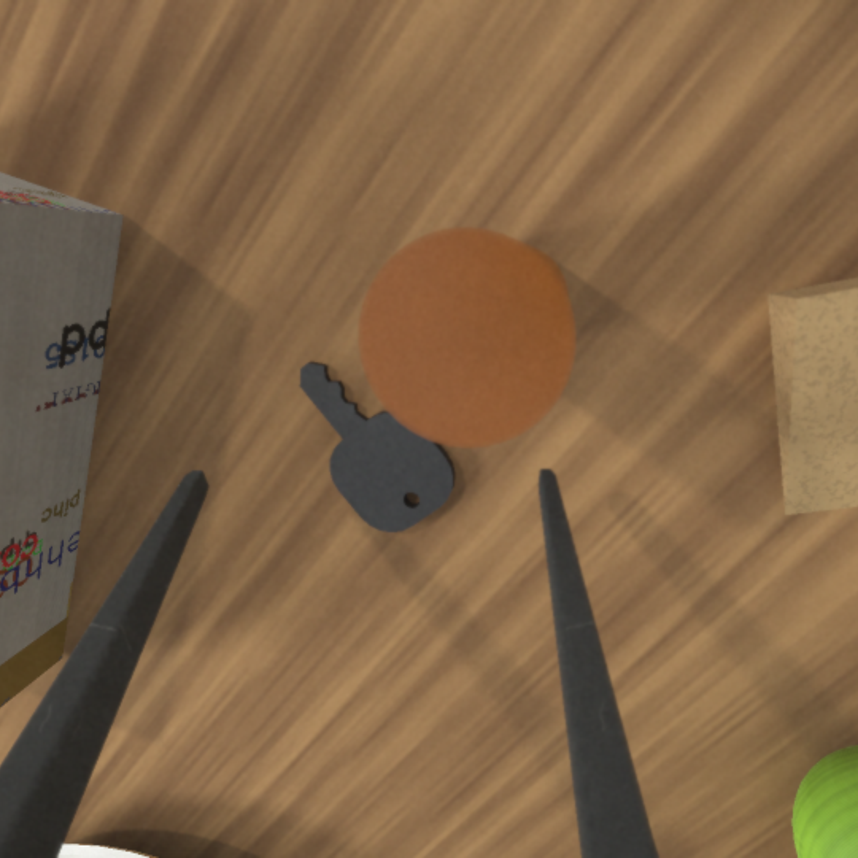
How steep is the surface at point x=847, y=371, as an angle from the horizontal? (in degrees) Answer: 18
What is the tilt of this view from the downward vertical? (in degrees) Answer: 20
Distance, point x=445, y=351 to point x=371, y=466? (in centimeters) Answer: 8.5
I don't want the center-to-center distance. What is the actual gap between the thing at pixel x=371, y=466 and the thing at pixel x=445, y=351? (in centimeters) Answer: 2.4
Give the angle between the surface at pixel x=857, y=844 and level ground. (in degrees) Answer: 63
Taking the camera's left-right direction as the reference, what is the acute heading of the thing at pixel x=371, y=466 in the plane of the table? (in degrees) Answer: 51
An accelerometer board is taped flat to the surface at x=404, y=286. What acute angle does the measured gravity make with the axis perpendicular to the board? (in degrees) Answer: 0
